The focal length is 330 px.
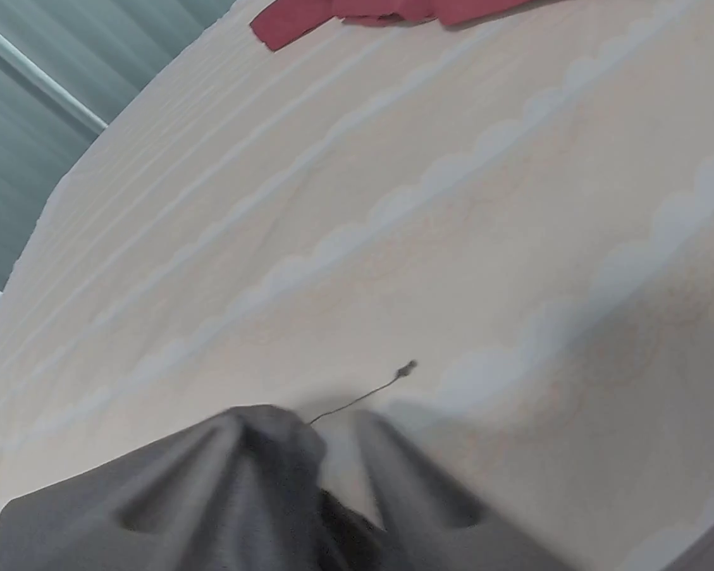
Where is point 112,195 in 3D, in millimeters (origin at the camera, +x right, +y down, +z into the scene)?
(-350, -126, 377)

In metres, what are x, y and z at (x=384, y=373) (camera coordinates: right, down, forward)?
(0.010, 0.030, 0.114)

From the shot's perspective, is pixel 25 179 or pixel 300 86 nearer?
pixel 300 86

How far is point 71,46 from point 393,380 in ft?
5.407

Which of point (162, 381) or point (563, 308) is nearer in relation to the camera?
point (563, 308)

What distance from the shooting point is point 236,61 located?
37.7cm

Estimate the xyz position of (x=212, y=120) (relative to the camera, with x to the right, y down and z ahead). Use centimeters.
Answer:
(-15.2, -17.9, 30.3)

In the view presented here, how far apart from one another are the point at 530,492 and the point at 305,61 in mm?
331

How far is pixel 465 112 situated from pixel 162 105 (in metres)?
0.607

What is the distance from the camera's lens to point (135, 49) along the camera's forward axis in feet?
3.039

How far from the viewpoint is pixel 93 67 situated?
89.3cm

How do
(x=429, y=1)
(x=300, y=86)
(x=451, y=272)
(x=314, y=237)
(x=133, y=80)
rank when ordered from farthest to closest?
(x=133, y=80)
(x=300, y=86)
(x=429, y=1)
(x=314, y=237)
(x=451, y=272)

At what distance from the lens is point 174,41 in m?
0.980

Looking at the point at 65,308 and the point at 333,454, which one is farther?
the point at 65,308

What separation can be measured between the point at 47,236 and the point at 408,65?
848 millimetres

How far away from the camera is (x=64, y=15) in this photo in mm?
675

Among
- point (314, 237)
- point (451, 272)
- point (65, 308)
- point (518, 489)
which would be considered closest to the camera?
point (518, 489)

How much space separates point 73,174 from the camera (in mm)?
809

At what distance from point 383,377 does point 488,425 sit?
37 mm

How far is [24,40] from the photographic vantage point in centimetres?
64.7

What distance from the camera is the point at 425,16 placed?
0.630ft

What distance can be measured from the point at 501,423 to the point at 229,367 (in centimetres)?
11.2

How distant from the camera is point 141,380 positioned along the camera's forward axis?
6.56 inches
